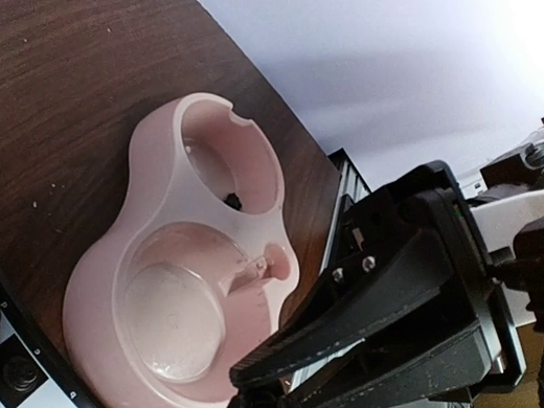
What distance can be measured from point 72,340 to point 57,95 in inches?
7.75

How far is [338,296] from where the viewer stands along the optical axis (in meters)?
0.139

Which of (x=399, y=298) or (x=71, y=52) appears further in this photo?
(x=71, y=52)

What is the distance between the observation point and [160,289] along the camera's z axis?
0.799ft

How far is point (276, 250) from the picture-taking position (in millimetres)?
305

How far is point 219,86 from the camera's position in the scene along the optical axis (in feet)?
1.471

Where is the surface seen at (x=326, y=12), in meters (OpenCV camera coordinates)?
(0.095, -0.328, 0.537)

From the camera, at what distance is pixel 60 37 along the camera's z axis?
10.65 inches

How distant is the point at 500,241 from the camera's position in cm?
11.6

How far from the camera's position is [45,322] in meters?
0.176

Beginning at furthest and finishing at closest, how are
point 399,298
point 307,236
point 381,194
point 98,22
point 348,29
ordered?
point 348,29, point 307,236, point 98,22, point 381,194, point 399,298

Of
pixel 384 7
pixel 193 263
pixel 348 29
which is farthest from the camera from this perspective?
pixel 348 29

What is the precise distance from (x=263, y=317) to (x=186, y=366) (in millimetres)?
70

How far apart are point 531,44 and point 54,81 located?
2.261 feet

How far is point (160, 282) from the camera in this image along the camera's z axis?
9.68 inches

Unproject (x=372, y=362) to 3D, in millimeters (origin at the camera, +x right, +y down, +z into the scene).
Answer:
(33, 50, 101)

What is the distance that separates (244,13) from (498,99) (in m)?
0.482

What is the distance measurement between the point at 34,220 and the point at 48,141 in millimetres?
67

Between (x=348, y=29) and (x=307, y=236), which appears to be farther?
(x=348, y=29)

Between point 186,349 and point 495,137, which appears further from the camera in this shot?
point 495,137

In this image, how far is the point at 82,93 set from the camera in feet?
0.885

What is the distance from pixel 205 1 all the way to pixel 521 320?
63.7 cm

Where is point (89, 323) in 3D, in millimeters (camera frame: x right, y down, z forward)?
(-104, 67, 173)
